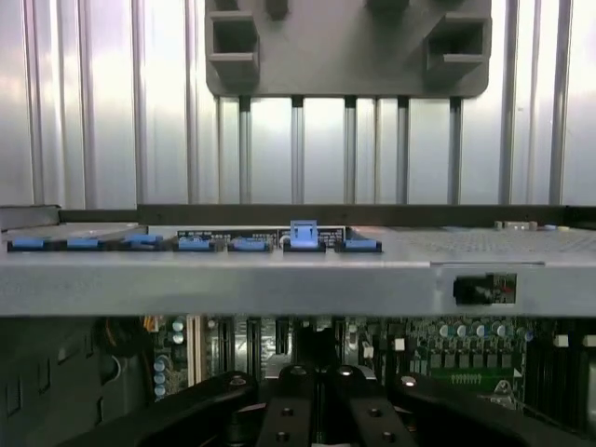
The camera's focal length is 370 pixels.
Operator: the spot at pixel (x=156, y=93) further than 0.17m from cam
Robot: Yes
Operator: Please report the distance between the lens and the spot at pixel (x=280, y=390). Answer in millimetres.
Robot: About 96mm
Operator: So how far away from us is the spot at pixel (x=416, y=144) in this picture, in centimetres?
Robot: About 27.8cm
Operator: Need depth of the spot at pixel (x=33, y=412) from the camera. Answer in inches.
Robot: About 6.2in
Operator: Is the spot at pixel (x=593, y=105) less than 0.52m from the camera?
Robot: Yes
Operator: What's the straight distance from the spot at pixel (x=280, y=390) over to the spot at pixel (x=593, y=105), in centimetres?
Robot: About 32.2cm
